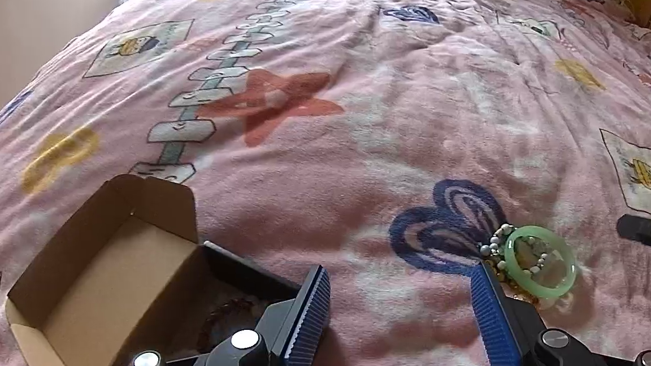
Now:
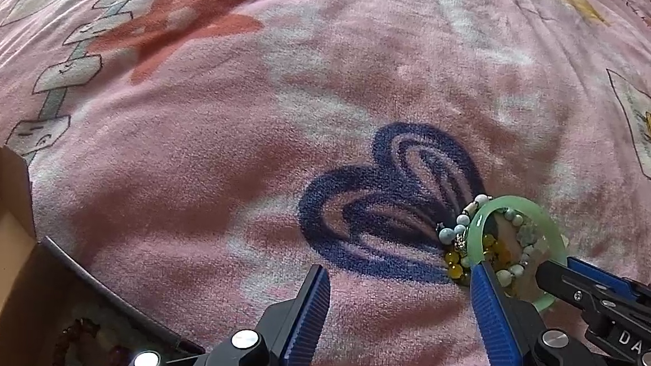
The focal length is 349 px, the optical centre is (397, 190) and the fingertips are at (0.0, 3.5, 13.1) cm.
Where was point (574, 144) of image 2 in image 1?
[570, 188]
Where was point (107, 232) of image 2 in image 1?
[247, 246]
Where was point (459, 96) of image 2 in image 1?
[486, 160]
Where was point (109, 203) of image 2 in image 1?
[249, 226]
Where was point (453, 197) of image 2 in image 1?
[486, 225]
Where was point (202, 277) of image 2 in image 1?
[327, 274]
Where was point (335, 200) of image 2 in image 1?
[412, 227]
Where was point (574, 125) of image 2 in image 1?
[571, 175]
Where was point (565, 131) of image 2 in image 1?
[563, 179]
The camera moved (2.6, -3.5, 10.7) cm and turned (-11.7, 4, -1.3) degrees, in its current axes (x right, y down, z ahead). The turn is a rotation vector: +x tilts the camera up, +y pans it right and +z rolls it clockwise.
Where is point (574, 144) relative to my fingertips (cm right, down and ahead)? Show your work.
Same point in image 1: (570, 188)
Lens distortion: too large to triangulate
Estimated depth ≈ 25.6 cm
Right of the camera ≈ 14.4 cm
Down from the camera ≈ -3.8 cm
From the fingertips = (right, down, depth) − fingertips = (14.4, -3.8, 25.6) − (0.0, 3.5, 13.1) = (14.4, -7.3, 12.5) cm
Between the fingers? no
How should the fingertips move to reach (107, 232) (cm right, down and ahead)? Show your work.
Same point in image 1: (247, 246)
Lens distortion: too large to triangulate
Estimated depth ≈ 14.4 cm
Right of the camera ≈ -16.4 cm
Down from the camera ≈ 2.4 cm
From the fingertips = (right, down, depth) − fingertips = (-16.4, 2.4, 14.4) − (0.0, 3.5, 13.1) = (-16.4, -1.1, 1.3) cm
Between the fingers? no
